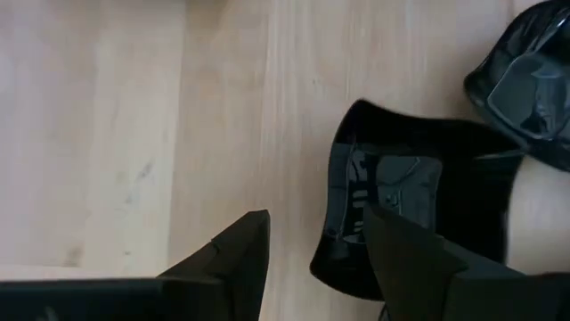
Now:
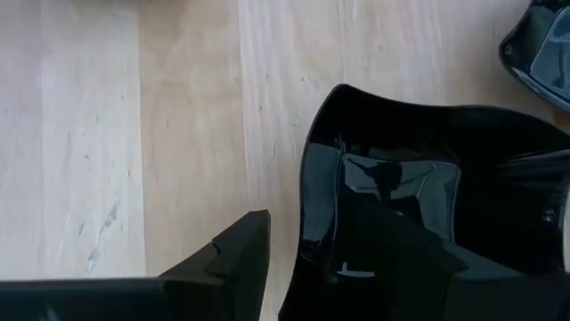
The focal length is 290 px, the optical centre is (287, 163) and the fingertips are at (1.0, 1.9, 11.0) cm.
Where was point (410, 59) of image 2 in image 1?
[399, 76]
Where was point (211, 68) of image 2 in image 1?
[241, 61]
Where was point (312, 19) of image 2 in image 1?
[327, 33]
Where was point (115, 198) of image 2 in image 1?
[150, 156]
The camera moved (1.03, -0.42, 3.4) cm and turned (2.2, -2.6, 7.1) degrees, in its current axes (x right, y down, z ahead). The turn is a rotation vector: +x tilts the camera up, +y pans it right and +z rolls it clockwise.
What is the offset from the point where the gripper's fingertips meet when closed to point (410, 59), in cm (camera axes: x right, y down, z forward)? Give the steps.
Match in image 1: (399, 76)
Lens distortion: small
Without the rotation = (399, 76) rotated by (-2.2, 2.6, -7.1) degrees = (402, 73)
Disparity in y = 73 - 59 = 14 px
Pixels from centre = 73 - 163 = -90 px
Depth = (focal length · move down - pixels from centre · move ahead) / disparity = (290 · (-0.42) - (-90) · 3.4) / 14 = (-121.8 - (-306)) / 14 = 184.2 / 14 = 13.2 cm
Right of the camera = (x - centre x) · depth / focal length = (410 - 287) · 13.2 / 290 = 5.6 cm
Down from the camera = (y - centre y) · depth / focal length = (59 - 163) · 13.2 / 290 = -4.7 cm
Offset = (right, down, depth) - fingertips = (5.6, -4.7, 13.2) - (1.0, 1.9, 11.0) = (4.6, -6.6, 2.2) cm
Between the fingers? no
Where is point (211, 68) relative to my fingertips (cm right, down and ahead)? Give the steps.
Match in image 1: (241, 61)
Lens distortion: small
Without the rotation = (241, 61) rotated by (-2.2, 2.6, -7.1) degrees = (244, 79)
Disparity in x = 244 - 211 = 33 px
Pixels from centre = 244 - 287 = -43 px
Depth = (focal length · move right - pixels from centre · move ahead) / disparity = (290 · 1.03 - (-43) · 3.4) / 33 = (298.7 - (-146.2)) / 33 = 444.9 / 33 = 13.5 cm
Right of the camera = (x - centre x) · depth / focal length = (211 - 287) · 13.5 / 290 = -3.5 cm
Down from the camera = (y - centre y) · depth / focal length = (68 - 163) · 13.5 / 290 = -4.4 cm
Offset = (right, down, depth) - fingertips = (-3.5, -4.4, 13.5) - (1.0, 1.9, 11.0) = (-4.5, -6.3, 2.5) cm
Between the fingers? no
